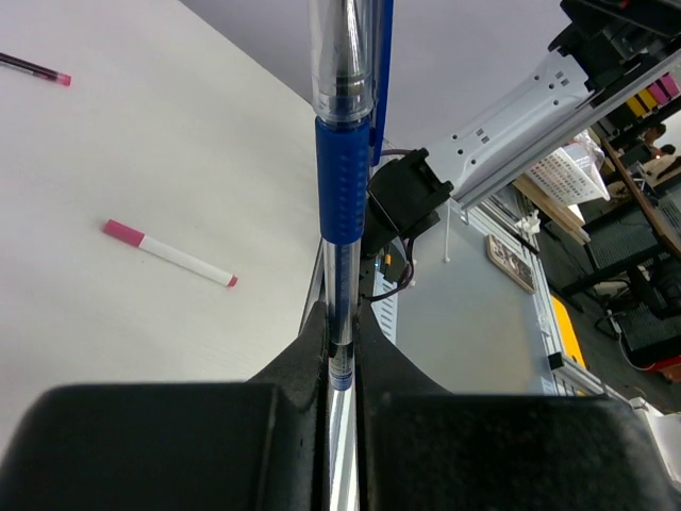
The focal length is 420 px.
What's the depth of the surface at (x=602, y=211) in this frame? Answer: around 4.235 metres
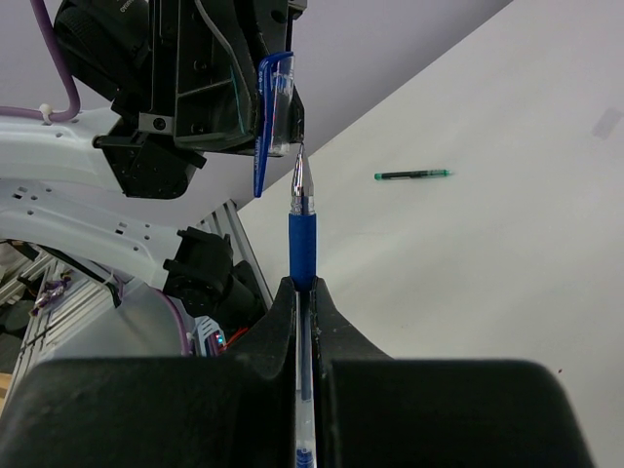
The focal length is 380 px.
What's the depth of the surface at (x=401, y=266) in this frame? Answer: around 0.462 metres
